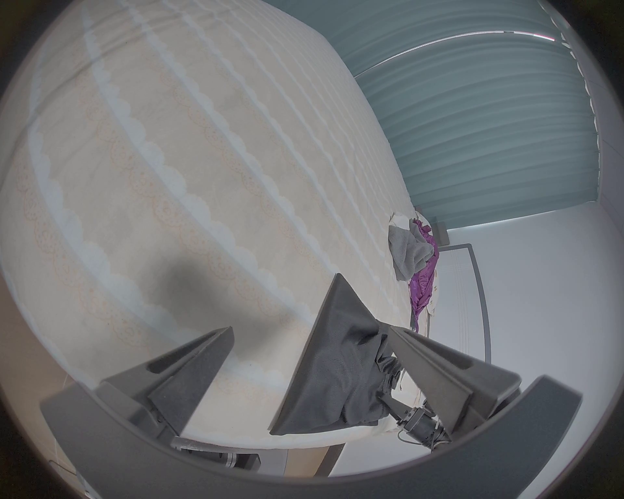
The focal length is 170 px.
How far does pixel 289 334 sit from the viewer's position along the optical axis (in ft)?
0.53

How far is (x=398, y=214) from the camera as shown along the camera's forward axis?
1.730ft

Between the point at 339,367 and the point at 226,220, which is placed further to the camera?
the point at 339,367

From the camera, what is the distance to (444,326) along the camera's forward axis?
2.988 ft

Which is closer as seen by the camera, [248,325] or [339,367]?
[248,325]

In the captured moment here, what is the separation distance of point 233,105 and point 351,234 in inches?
9.92

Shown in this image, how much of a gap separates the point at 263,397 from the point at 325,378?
0.08 metres

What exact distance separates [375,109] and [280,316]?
1.61 meters

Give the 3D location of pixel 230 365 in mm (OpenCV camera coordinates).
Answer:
(-64, 93, 110)

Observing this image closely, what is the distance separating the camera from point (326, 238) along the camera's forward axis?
0.763ft

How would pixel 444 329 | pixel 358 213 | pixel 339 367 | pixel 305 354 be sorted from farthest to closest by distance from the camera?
pixel 444 329 > pixel 358 213 > pixel 339 367 > pixel 305 354

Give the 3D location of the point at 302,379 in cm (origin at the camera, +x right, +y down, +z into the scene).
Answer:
(-1.0, 13.5, 14.9)

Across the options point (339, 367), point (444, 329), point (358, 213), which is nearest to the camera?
point (339, 367)

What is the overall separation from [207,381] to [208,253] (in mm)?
86

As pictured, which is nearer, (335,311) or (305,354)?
(305,354)

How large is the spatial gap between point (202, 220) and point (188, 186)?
2.9 centimetres

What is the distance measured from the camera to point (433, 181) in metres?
1.27

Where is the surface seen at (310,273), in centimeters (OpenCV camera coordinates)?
(-0.2, 2.7, 19.7)

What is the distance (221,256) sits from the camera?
123 millimetres

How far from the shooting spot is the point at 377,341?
0.27 m

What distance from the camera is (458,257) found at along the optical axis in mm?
1191

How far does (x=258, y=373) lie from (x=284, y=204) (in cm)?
17.0

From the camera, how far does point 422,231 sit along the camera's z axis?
1.846ft
